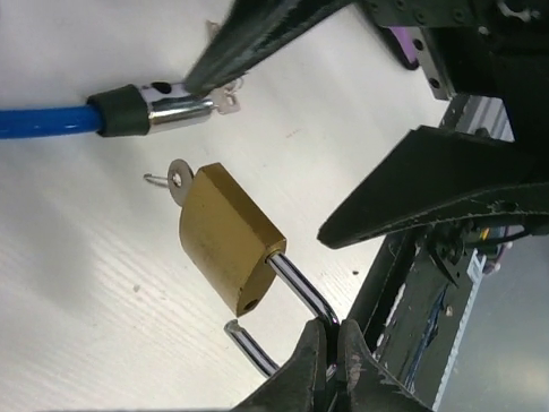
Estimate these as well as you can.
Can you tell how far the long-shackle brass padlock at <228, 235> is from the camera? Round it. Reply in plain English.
Relative to the camera, the long-shackle brass padlock at <228, 235> sits at a depth of 15 centimetres.

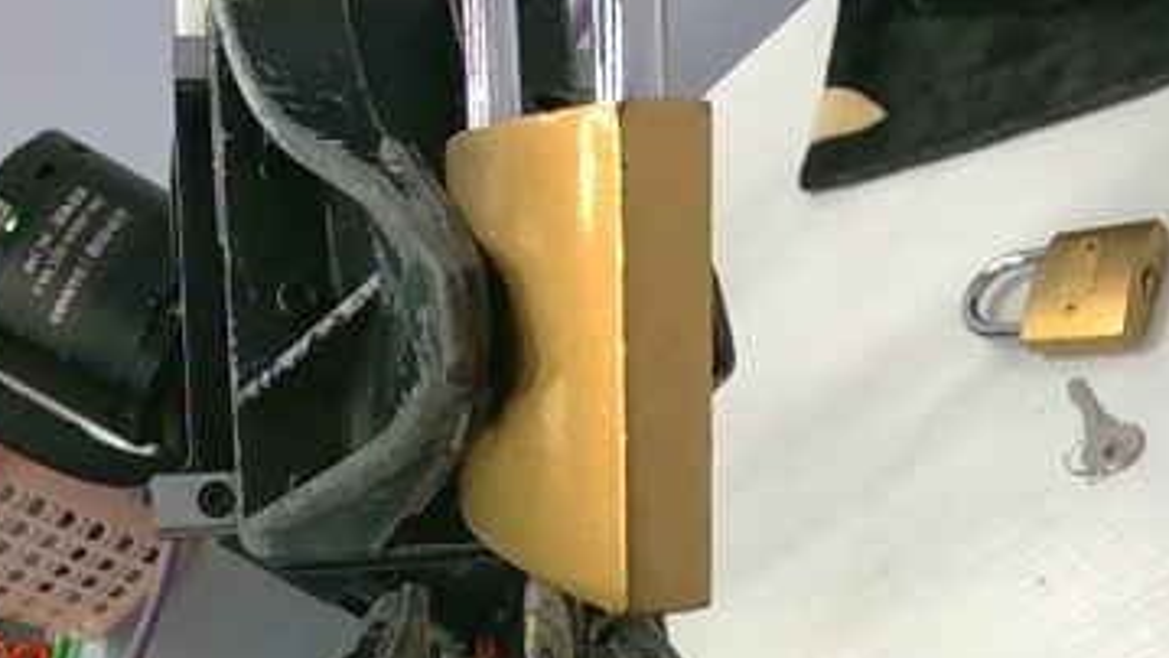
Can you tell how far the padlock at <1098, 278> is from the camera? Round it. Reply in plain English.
Relative to the camera, the padlock at <1098, 278> sits at a depth of 44 centimetres.

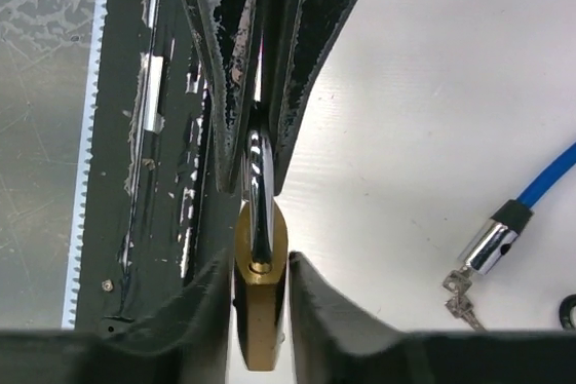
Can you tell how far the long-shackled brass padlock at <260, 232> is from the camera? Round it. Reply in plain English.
Relative to the camera, the long-shackled brass padlock at <260, 232> sits at a depth of 11 centimetres.

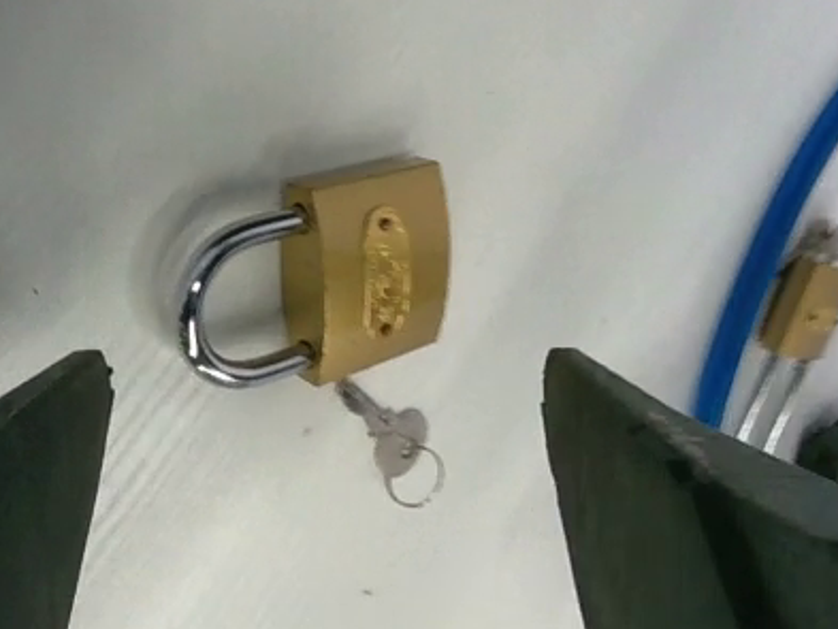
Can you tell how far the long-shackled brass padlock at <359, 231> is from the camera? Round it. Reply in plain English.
Relative to the camera, the long-shackled brass padlock at <359, 231> sits at a depth of 19 centimetres.

